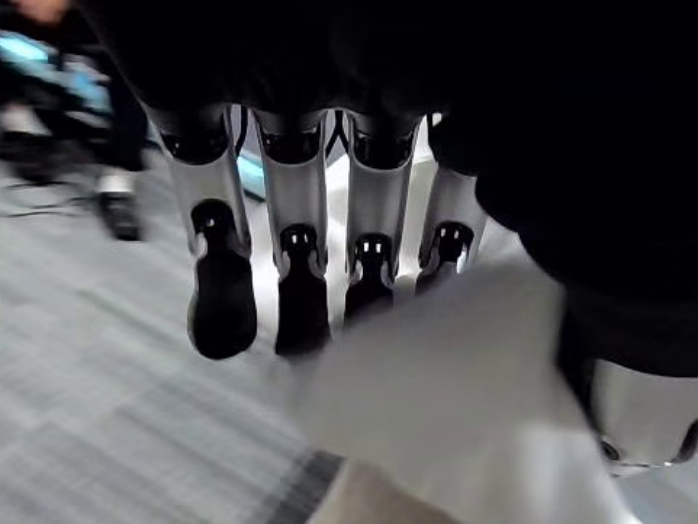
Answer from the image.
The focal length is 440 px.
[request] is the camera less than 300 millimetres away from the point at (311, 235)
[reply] Yep
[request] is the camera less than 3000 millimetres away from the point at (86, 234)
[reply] Yep
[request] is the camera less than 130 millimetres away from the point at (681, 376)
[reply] Yep
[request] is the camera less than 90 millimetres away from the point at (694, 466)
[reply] Nope
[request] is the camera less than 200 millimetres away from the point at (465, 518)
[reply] Yep
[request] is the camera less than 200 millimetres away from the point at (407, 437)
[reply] Yep
